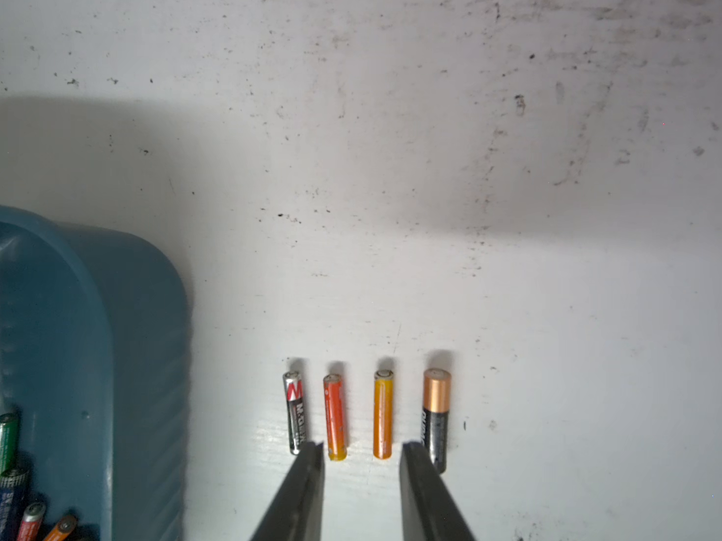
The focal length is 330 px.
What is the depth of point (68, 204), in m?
0.196
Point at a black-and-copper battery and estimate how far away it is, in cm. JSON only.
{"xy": [437, 379], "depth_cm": 16.4}
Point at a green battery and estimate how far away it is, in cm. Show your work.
Pixel: (8, 422)
Edges: (2, 474), (8, 413)
Apparent size = sqrt((8 - 2)^2 + (474 - 413)^2) = 61 px
Real size ≈ 3.7 cm
Distance from the camera = focal length * real size / apparent size = 330 * 3.7 / 61 = 20.0 cm
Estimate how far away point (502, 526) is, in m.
0.179
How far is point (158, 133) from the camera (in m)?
0.184
